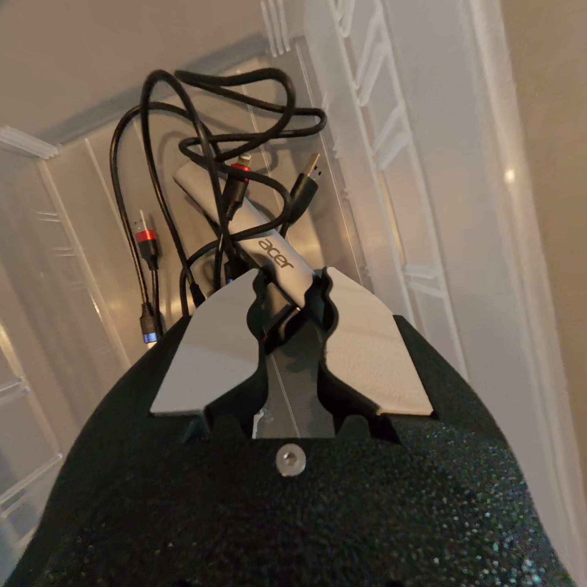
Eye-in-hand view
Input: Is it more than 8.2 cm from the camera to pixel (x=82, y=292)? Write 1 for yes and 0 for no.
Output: 1
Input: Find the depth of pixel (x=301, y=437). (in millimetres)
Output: 173 mm.
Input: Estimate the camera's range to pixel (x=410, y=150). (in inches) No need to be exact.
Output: 3 in.
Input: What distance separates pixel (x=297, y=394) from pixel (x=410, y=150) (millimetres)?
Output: 151 mm.
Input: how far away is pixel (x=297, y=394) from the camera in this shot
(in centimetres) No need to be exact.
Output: 17 cm.
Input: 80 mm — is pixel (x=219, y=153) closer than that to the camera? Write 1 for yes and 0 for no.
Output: 0
